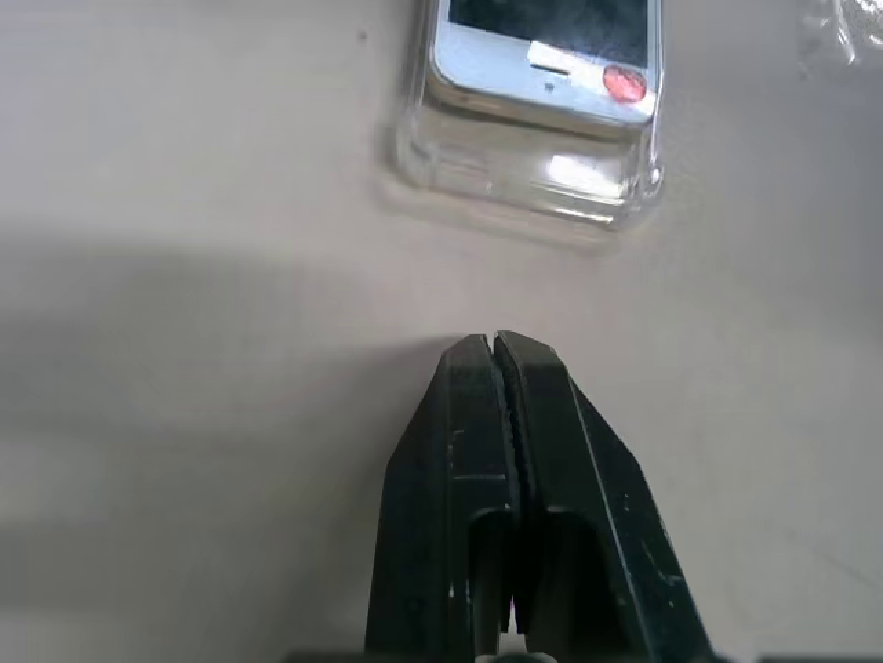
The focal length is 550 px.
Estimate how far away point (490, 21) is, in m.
0.117
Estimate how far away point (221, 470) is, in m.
0.094
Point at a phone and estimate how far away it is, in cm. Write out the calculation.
Location: (574, 65)
Endpoints: (429, 66), (662, 66)
Apparent size = 662 - 429 = 233 px
True size ≈ 5.3 cm
Distance from the camera = focal length * true size / apparent size = 550 * 5.3 / 233 = 12.5 cm
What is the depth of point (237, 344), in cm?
10.1
